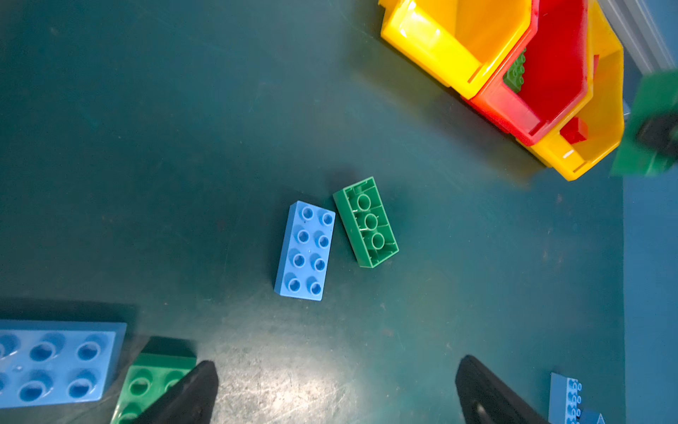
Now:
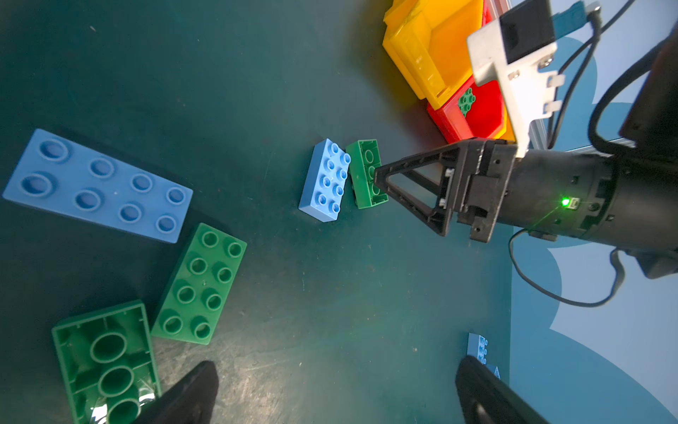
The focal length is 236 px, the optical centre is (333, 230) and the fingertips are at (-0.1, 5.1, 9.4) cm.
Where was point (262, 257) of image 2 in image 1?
[231, 363]
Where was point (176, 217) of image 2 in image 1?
[92, 376]
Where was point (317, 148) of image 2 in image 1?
[291, 211]
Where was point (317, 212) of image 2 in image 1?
[294, 297]
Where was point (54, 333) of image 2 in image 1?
out of view
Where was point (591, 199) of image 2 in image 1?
out of view
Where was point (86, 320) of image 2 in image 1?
out of view
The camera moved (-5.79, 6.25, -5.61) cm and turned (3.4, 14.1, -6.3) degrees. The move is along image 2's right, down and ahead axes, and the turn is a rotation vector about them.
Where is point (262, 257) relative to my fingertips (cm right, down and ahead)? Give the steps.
Match in image 1: (231, 363)
Lens distortion: small
With the camera's turn undone = (231, 363) rotated by (-3.4, -14.1, 6.3) degrees = (127, 389)
Disparity in x = 127 − 262 = -135 px
Pixels from centre = 127 − 333 = -206 px
Depth = (focal length × move right − pixels from centre × move ahead) ÷ disparity = (236 × (-5.79) − (-206) × (-5.61)) ÷ (-135) = (-1366.44 − 1155.66) ÷ (-135) = -2522.1 ÷ (-135) = 18.7 cm
Right of the camera ≈ -5.6 cm
Down from the camera ≈ 1.9 cm
Offset = (right, down, depth) − fingertips = (-5.6, 1.9, 18.7) − (-0.1, 5.1, 9.4) = (-5.5, -3.2, 9.3) cm
Would closing now pinch that exact spot? no
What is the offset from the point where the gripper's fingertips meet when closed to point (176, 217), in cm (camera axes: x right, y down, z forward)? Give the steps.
Match in image 1: (92, 376)
Lens distortion: small
With the camera's turn undone = (92, 376) rotated by (-3.4, -14.1, 6.3) degrees = (-117, 418)
Disparity in x = -117 − 176 = -293 px
Pixels from centre = -117 − 333 = -450 px
Depth = (focal length × move right − pixels from centre × move ahead) ÷ disparity = (236 × (-5.79) − (-450) × (-5.61)) ÷ (-293) = (-1366.44 − 2524.5) ÷ (-293) = -3890.94 ÷ (-293) = 13.3 cm
Right of the camera = (x − centre x) × depth ÷ focal length = (176 − 333) × 13.3 ÷ 236 = -8.8 cm
Down from the camera = (y − centre y) × depth ÷ focal length = (217 − 230) × 13.3 ÷ 236 = -0.7 cm
Offset = (right, down, depth) − fingertips = (-8.8, -0.7, 13.3) − (-0.1, 5.1, 9.4) = (-8.7, -5.8, 3.9) cm
Would closing now pinch that exact spot? no
